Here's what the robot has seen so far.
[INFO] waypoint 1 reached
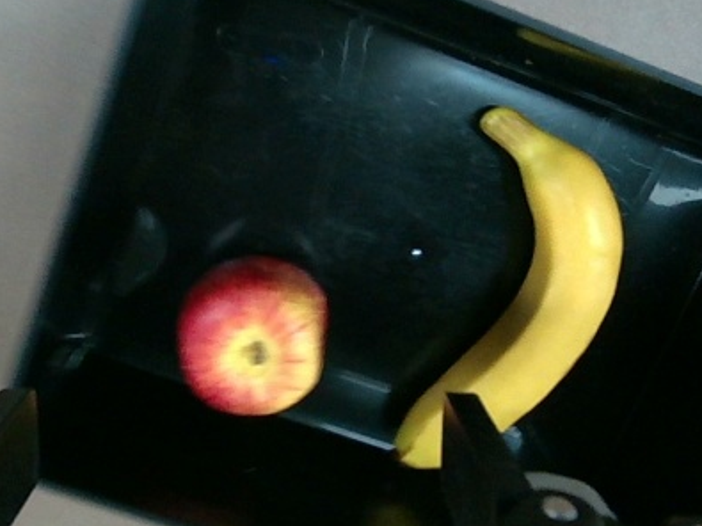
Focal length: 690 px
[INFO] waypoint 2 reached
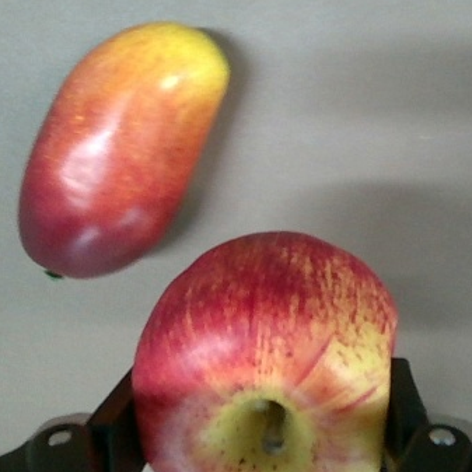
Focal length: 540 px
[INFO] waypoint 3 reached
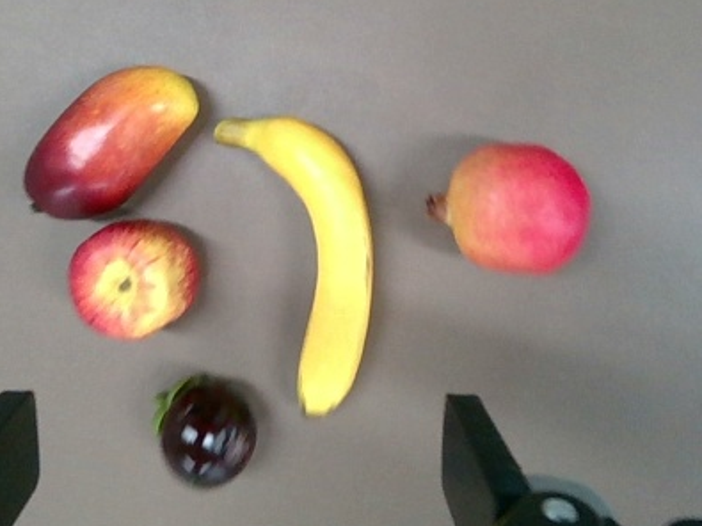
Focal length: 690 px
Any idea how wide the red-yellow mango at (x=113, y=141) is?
2.5 inches
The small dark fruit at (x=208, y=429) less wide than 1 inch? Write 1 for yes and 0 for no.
0
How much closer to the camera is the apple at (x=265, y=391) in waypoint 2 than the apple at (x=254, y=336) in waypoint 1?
7.0 inches
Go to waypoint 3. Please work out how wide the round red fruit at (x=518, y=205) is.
3.1 inches
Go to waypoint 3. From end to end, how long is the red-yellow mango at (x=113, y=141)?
4.6 inches
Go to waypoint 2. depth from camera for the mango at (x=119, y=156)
8.2 inches
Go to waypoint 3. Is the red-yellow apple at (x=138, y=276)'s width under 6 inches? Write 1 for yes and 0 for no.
1
